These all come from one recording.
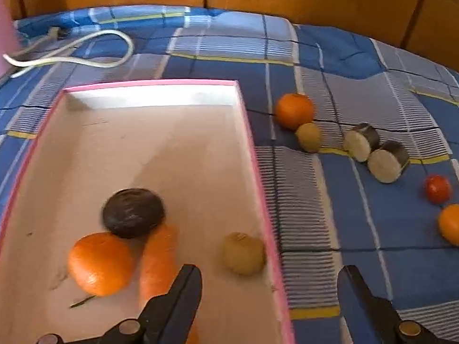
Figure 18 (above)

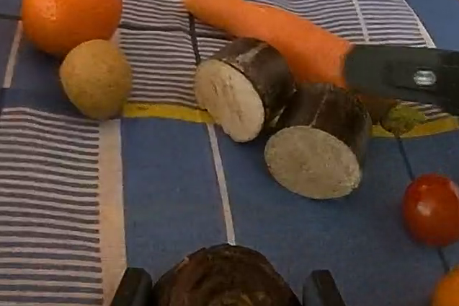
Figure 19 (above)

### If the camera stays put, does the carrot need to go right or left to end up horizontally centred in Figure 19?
Left

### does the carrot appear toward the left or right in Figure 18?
Left

